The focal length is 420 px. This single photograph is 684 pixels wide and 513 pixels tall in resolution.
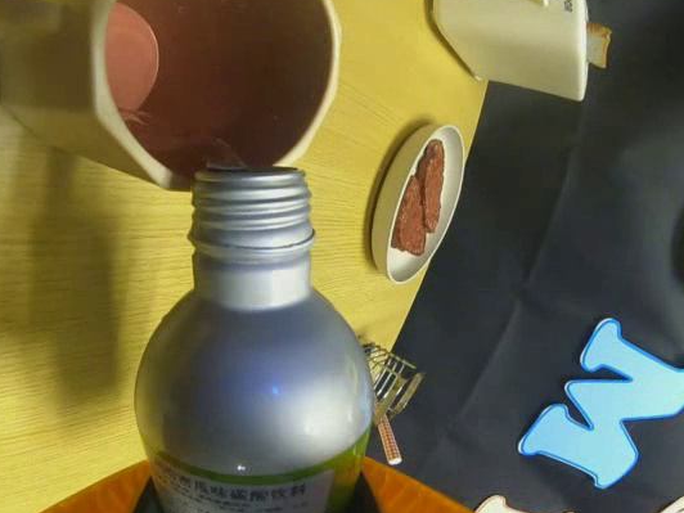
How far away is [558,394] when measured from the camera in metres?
0.667

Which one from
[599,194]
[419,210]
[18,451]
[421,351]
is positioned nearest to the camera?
[18,451]

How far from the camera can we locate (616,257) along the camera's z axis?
627mm

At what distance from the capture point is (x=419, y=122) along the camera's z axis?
1.544ft

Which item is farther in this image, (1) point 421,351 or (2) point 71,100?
(1) point 421,351

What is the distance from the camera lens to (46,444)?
21.8 centimetres

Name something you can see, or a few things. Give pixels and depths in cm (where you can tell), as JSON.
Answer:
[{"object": "small oval plate", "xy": [386, 226], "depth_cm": 43.2}, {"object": "white toaster", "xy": [516, 22], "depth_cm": 33.9}, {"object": "cream cup", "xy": [189, 57], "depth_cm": 17.7}, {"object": "fork", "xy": [388, 388]}, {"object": "silver bottle", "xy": [255, 383], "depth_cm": 8.1}]

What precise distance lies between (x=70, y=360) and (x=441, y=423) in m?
0.719

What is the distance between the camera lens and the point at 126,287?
243 mm

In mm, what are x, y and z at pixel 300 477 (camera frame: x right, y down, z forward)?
(-8, 58, 84)

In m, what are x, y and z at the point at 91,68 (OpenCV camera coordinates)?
(-0.058, -0.056, 0.082)

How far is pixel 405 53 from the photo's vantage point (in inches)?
15.98

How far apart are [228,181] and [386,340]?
556mm

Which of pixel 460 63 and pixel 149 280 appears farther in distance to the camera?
pixel 460 63

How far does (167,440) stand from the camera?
8.1 centimetres

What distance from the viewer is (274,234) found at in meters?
0.087

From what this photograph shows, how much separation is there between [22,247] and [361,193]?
1.034 ft

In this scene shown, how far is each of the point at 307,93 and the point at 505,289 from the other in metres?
0.659
